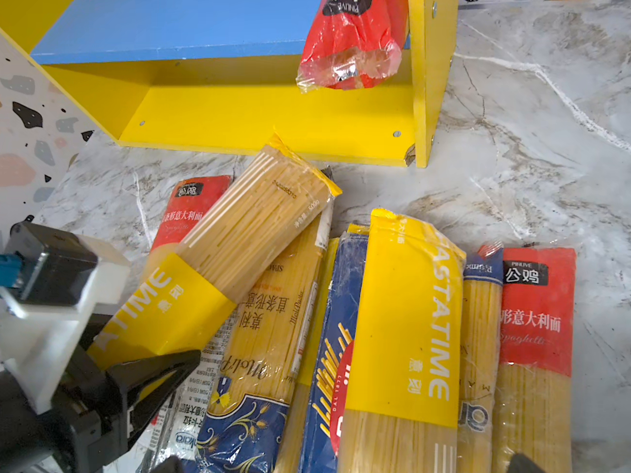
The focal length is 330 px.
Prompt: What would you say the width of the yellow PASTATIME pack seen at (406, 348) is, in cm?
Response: ~7.7 cm

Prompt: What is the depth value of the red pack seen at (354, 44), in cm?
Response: ~23.0 cm

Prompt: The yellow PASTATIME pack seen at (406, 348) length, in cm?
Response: ~14.3 cm

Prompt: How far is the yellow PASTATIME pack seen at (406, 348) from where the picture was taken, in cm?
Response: ~23.2 cm

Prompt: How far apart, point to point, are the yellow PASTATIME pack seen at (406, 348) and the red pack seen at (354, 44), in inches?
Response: ~8.0 in

